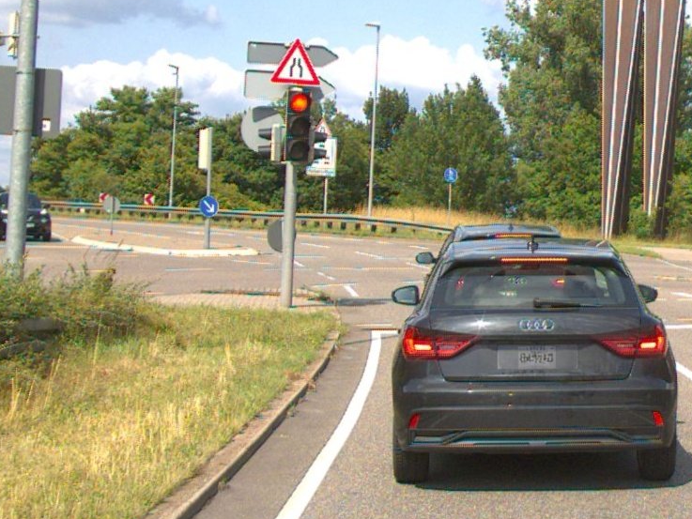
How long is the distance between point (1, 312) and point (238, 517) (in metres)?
4.58

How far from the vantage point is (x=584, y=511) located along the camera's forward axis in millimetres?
8177

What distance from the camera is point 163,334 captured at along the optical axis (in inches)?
689

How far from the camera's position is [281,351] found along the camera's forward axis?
52.3ft

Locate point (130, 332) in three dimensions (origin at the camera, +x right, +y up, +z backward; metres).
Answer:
(-2.23, -0.73, -16.46)

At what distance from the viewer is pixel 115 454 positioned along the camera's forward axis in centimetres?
904

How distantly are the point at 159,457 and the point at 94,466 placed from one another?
65cm

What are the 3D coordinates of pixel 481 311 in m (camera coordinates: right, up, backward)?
(0.77, -0.28, -8.64)

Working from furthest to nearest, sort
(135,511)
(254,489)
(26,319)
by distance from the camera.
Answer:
(26,319), (254,489), (135,511)

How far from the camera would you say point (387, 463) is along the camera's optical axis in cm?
996

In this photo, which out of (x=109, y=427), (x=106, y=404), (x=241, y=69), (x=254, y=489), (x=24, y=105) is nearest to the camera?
(x=254, y=489)

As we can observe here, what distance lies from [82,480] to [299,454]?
2.30m

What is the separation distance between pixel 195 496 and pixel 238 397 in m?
3.53

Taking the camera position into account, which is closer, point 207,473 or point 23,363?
point 207,473

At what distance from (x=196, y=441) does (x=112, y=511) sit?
218cm

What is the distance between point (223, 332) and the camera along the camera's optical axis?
18293 millimetres

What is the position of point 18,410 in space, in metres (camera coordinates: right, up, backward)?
(-2.05, -0.91, -10.07)

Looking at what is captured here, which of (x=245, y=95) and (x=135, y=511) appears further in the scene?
(x=245, y=95)

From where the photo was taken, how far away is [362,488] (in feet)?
29.3

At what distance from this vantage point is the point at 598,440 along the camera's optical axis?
28.2 feet

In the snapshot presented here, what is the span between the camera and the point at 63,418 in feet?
34.3

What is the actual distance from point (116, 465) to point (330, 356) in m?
8.05

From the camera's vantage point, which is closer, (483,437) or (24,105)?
(483,437)
